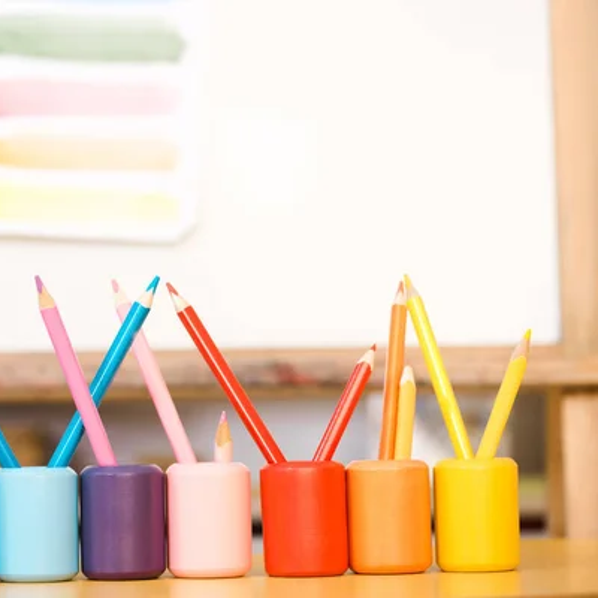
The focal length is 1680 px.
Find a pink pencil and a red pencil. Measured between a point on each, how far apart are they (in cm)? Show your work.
Pink pencil: pixel (75, 377), depth: about 88.8 cm
Red pencil: pixel (226, 378), depth: about 89.4 cm
Gap across the image: about 8.0 cm
Depth gap = 89.4 - 88.8 = 0.6 cm
Straight-line distance = sqrt(gap across the image^2 + depth gap^2) = sqrt(8.0^2 + 0.6^2) = 8.0 cm
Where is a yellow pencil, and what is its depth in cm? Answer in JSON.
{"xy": [438, 373], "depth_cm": 90.3}
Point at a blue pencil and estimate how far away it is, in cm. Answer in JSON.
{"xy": [105, 373], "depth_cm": 90.0}
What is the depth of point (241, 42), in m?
1.117
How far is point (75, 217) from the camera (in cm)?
109.5
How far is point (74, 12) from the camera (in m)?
1.114
